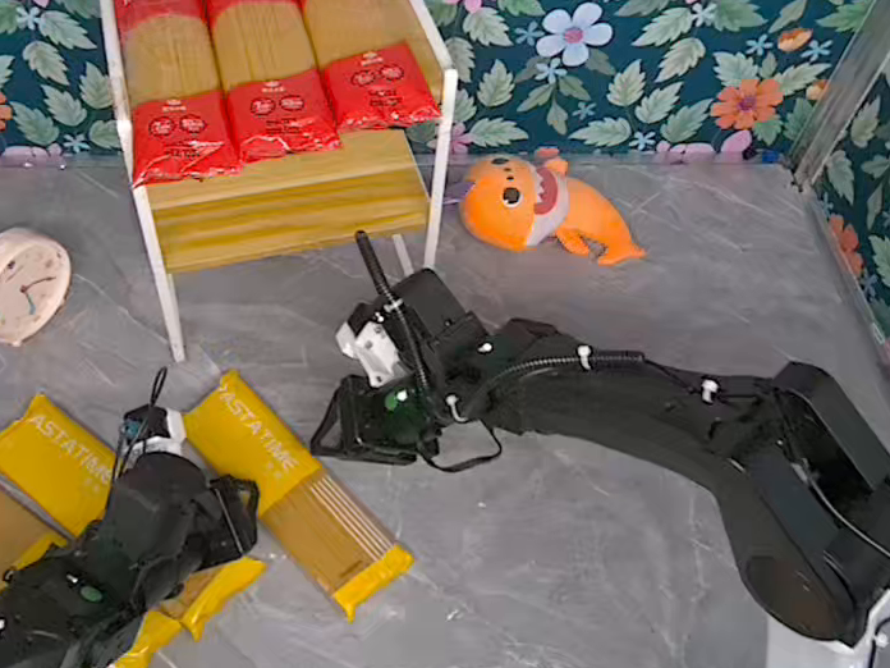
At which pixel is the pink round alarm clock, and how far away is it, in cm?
(18, 282), 101.1 cm
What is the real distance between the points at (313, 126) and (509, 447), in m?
0.421
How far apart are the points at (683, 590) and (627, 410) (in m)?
0.395
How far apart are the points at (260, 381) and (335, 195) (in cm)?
22.2
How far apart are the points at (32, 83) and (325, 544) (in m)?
0.670
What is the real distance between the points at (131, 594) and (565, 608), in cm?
42.7
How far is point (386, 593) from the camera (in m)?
0.873
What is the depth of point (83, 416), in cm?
100.6
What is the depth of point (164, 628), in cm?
85.1
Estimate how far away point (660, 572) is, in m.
0.892
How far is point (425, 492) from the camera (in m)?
0.943
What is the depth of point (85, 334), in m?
1.069
